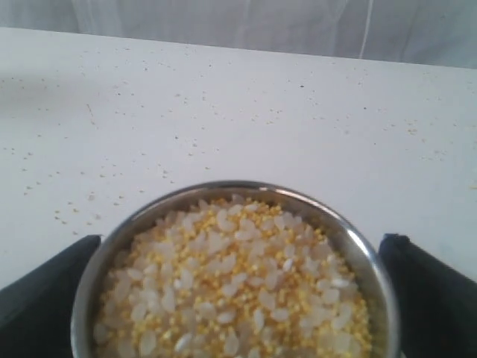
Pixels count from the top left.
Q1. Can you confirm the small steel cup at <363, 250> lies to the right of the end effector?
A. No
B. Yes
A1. B

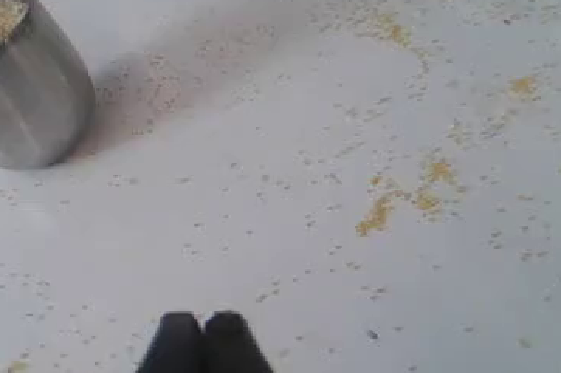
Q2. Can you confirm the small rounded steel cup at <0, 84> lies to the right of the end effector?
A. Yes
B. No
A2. B

